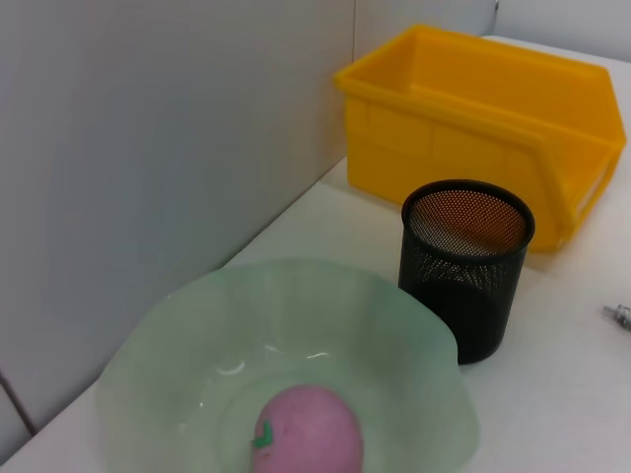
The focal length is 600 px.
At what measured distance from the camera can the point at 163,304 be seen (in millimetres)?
390

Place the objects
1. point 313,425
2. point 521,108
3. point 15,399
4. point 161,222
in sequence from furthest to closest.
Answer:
point 521,108 > point 161,222 > point 15,399 > point 313,425

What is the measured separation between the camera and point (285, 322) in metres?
0.43

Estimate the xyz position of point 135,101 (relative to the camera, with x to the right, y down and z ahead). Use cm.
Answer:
(-10.5, -8.3, 36.5)

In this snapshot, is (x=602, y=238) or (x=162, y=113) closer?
(x=162, y=113)

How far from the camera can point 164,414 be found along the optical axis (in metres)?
0.38

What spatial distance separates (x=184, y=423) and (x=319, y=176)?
0.29m

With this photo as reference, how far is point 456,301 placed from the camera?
1.248ft

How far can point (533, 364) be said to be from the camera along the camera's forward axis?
1.396 feet

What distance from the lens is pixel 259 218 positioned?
1.750 ft

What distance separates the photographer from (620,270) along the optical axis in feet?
1.63

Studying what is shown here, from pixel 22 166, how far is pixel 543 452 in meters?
0.34

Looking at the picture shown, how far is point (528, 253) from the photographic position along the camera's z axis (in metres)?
0.51

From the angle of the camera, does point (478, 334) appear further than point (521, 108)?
No

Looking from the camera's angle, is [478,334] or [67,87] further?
[478,334]

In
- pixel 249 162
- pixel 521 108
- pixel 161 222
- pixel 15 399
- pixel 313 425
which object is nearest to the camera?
pixel 313 425

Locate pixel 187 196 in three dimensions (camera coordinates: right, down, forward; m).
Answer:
(-0.088, -0.031, 0.439)

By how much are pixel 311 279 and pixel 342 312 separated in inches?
1.28

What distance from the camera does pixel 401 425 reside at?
14.73 inches

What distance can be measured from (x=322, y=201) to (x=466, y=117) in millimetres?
169

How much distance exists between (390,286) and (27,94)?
243 millimetres

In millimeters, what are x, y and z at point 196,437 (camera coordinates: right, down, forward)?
(-71, 126, 384)

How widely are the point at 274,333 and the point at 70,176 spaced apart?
0.571ft
